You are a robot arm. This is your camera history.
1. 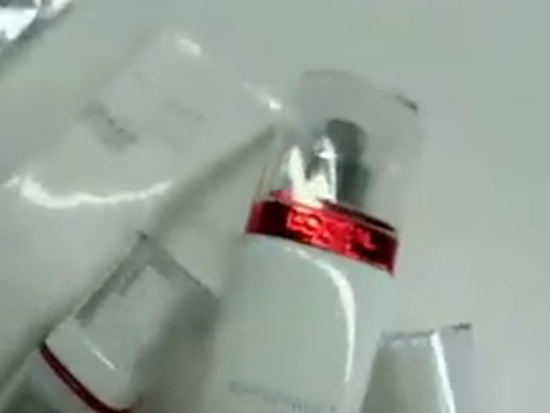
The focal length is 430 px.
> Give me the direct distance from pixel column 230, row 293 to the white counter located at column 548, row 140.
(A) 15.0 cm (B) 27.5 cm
(A)
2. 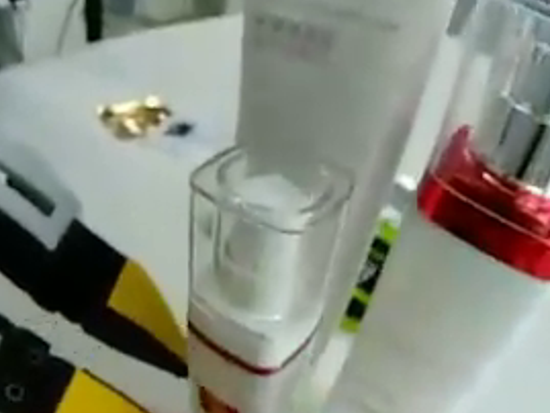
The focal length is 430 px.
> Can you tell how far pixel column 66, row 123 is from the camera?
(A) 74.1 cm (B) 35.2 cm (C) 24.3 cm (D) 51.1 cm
(B)
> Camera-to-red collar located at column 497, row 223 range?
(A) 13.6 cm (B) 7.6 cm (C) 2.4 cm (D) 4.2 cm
(B)
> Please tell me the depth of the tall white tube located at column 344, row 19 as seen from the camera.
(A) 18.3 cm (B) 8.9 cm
(B)
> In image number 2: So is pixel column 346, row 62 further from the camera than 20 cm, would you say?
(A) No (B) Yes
(A)
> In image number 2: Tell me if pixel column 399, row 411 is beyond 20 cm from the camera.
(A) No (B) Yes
(A)
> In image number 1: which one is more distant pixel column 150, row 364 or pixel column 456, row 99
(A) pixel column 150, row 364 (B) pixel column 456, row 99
(B)
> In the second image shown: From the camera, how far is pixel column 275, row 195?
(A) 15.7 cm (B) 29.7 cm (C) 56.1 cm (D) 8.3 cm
(D)
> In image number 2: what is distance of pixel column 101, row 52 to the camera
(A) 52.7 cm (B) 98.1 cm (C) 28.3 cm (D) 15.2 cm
(A)
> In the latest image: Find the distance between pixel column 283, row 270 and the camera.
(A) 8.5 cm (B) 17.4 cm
(A)
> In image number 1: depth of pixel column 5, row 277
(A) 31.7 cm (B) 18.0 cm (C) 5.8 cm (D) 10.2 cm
(D)
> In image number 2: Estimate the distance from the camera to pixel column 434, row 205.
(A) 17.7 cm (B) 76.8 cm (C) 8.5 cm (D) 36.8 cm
(C)
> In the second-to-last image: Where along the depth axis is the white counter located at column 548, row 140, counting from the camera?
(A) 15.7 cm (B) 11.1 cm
(A)
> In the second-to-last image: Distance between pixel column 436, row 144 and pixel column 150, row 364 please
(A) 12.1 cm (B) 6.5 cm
(A)
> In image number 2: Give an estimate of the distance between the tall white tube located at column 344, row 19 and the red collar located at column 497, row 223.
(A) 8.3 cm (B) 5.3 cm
(B)
